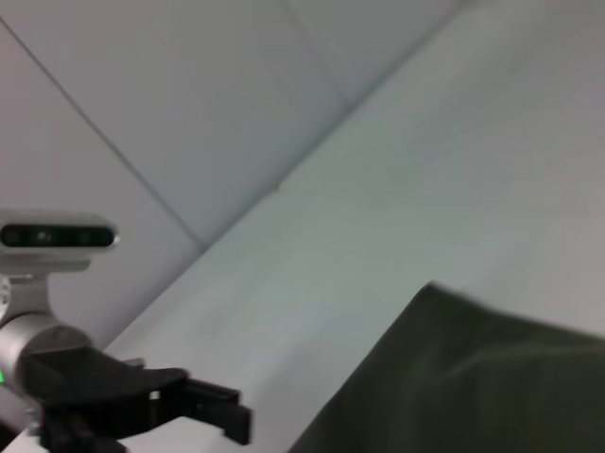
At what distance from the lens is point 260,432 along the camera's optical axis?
1.703 feet

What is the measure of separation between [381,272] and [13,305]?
33.9 cm

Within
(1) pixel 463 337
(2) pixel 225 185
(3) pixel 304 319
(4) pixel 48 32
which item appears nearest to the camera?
(1) pixel 463 337

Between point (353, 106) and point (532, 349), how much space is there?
750 mm

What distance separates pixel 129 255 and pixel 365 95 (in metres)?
0.524

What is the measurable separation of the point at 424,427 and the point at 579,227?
0.212 meters

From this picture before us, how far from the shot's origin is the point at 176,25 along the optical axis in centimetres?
90.2

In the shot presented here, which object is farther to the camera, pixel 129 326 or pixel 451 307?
pixel 129 326

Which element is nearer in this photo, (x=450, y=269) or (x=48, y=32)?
(x=450, y=269)

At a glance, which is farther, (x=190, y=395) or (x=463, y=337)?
(x=463, y=337)

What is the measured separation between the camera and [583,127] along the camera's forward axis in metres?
0.591

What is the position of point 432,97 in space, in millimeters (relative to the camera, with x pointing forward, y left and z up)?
(901, -195, 206)

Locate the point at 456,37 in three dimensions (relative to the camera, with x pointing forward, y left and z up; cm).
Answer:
(106.0, -27.2, 35.3)

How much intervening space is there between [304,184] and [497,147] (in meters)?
0.344

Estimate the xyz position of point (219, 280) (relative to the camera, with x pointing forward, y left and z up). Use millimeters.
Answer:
(829, 127, -75)

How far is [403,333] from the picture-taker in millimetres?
504

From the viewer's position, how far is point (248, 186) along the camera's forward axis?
100.5 cm

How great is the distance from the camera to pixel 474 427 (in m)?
0.390

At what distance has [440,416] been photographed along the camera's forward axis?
1.357ft

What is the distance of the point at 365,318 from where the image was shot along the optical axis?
55.0 centimetres

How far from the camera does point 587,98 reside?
63.4cm

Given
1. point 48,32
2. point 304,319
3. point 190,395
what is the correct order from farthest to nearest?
point 48,32, point 304,319, point 190,395

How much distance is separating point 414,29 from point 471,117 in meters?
0.439
